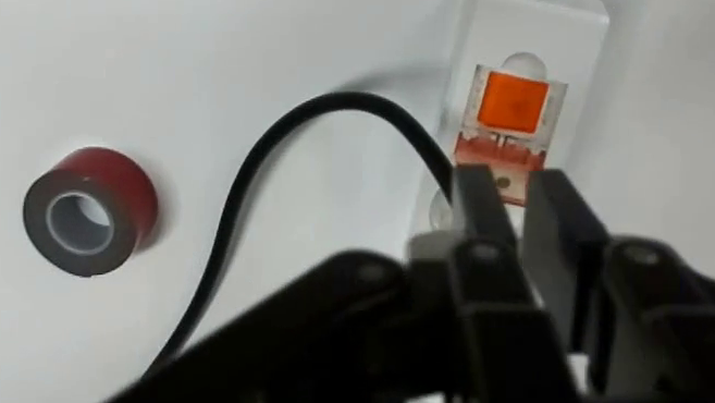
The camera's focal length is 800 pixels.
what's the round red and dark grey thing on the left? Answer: It's a roll of tape.
Let me know how far beyond the surface at (554, 338) the surface at (42, 224) sits along the viewing direction. Answer: 9.8in
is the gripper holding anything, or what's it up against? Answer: I can't tell for sure if it's gripping anything, but its fingers are right by the clear and orange piece on the white block.
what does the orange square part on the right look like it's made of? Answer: It looks like plastic.
